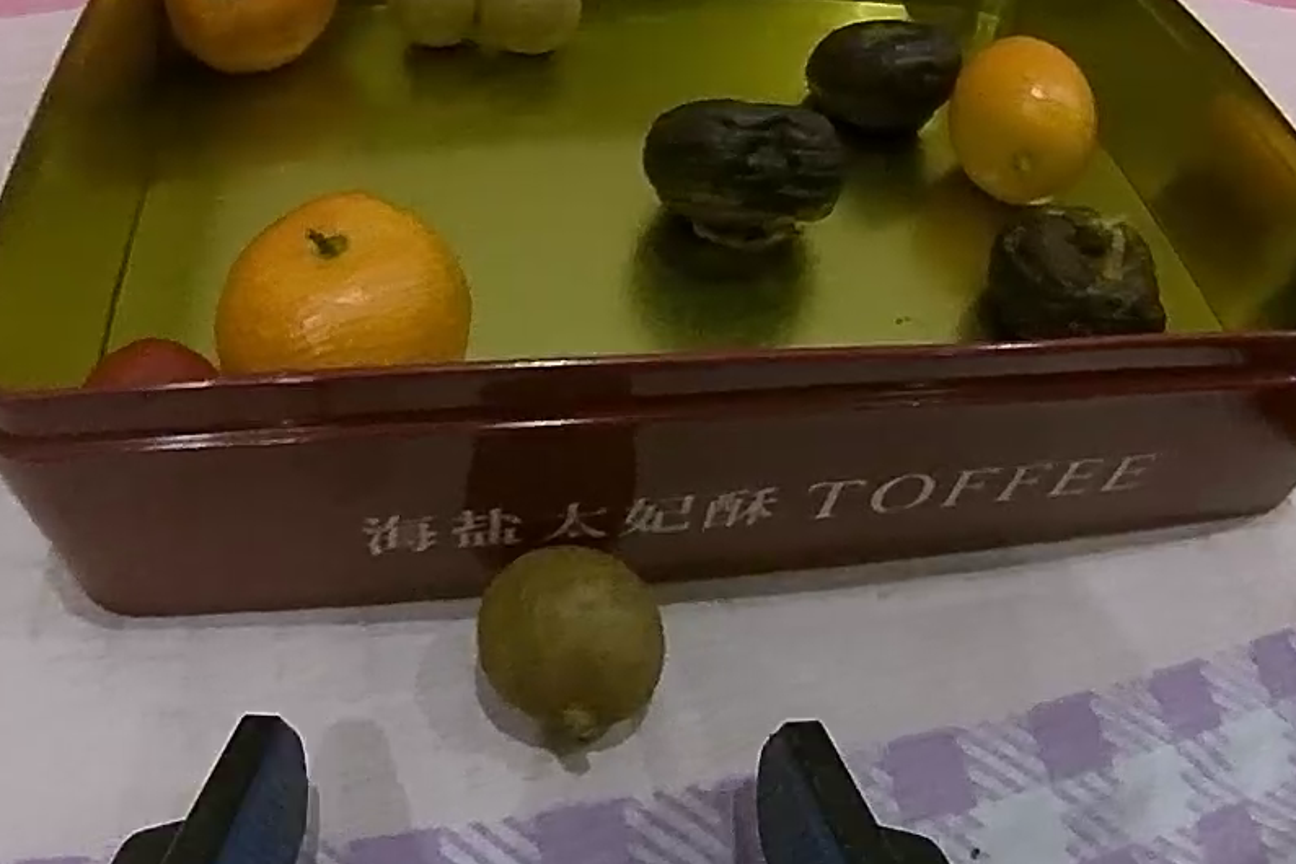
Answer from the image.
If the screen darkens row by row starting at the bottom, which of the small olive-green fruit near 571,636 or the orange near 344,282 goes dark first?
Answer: The small olive-green fruit.
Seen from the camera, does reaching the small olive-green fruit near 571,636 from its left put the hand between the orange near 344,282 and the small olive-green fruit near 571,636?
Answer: Yes.
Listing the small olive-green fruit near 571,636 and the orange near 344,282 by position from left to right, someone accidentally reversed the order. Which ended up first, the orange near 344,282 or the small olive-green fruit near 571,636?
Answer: The small olive-green fruit.
